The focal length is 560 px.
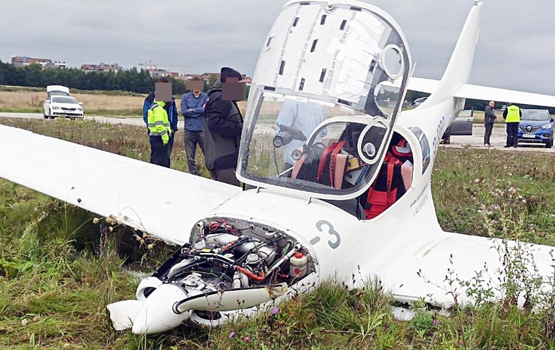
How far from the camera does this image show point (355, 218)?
4.51m

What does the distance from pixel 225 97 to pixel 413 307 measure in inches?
155

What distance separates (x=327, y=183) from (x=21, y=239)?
9.61 ft

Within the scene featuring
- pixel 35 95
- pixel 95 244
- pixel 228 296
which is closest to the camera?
pixel 228 296

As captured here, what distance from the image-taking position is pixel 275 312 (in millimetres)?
3459

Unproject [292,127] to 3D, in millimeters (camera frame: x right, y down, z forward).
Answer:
(127, -391, 4656)

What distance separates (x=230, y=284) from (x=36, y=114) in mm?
35049

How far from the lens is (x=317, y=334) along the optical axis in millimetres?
3703

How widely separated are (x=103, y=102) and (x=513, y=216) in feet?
150

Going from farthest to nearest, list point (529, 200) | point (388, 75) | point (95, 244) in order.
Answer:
1. point (529, 200)
2. point (95, 244)
3. point (388, 75)

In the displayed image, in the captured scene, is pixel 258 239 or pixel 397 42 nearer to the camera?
pixel 258 239

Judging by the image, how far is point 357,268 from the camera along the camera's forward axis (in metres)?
4.31

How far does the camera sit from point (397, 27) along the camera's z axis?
4.78 meters

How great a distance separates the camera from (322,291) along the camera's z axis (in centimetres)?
398

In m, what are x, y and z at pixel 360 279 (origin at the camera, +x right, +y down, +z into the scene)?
(0.64, 0.81, 4.33)

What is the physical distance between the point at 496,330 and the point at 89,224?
13.7 ft

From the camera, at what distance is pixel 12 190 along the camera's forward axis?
26.2 ft

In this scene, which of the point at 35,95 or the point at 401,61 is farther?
the point at 35,95

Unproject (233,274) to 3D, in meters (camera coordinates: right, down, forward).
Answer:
(-0.28, 0.64, 3.62)

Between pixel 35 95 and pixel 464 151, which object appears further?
pixel 35 95

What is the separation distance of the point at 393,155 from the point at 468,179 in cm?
468

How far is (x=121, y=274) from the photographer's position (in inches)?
184

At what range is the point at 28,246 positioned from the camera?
512 centimetres
